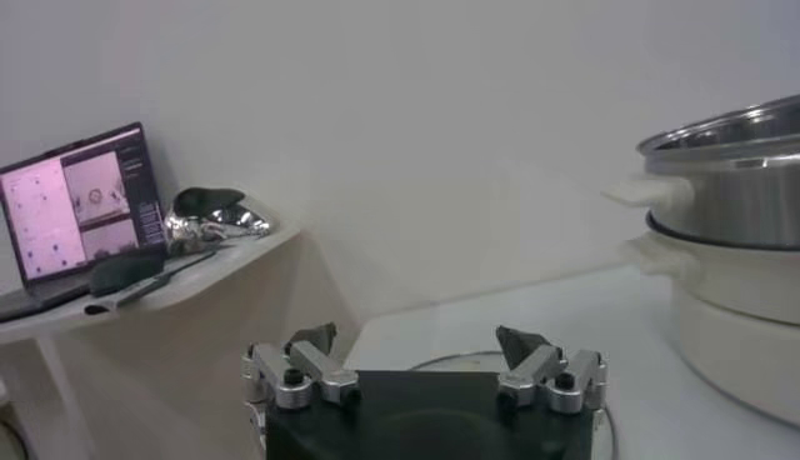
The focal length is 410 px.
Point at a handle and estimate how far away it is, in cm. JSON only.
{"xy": [663, 191], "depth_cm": 31.0}
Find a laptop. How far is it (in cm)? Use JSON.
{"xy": [81, 208], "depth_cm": 83.1}
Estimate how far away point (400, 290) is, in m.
0.760
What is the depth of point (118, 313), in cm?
41.4
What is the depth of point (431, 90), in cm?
68.7
